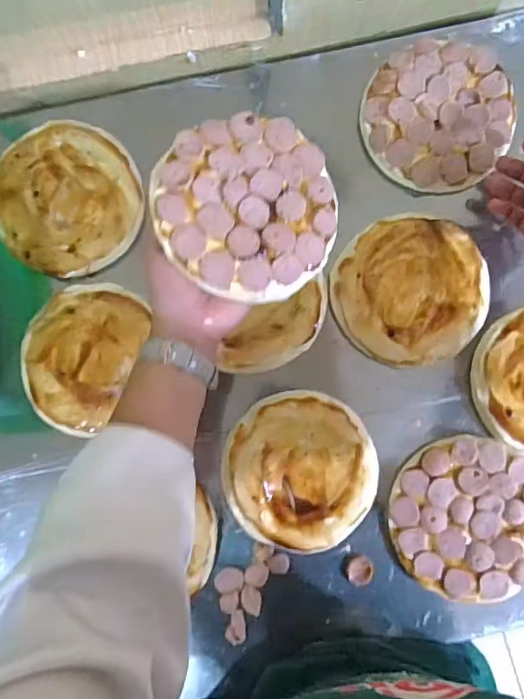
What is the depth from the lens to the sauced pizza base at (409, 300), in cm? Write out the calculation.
Edge pixels: (329, 291), (489, 291)
Real span parallel to the image plane ≈ 15.7 cm
Span in pixels = 489 - 329 = 160 px
Focal length ≈ 530 px
Distance from the camera = focal length * real span / span in pixels = 530 * 15.7 / 160 = 52.0 cm
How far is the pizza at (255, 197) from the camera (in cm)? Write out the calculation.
Edge pixels: (247, 112), (247, 304)
Real span parallel to the image plane ≈ 15.1 cm
Span in pixels = 304 - 112 = 192 px
Distance from the camera = focal length * real span / span in pixels = 530 * 15.1 / 192 = 41.7 cm
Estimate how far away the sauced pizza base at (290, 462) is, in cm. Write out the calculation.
Edge pixels: (299, 390), (299, 553)
Real span parallel to the image plane ≈ 15.6 cm
Span in pixels = 553 - 390 = 163 px
Distance from the camera = focal length * real span / span in pixels = 530 * 15.6 / 163 = 50.7 cm
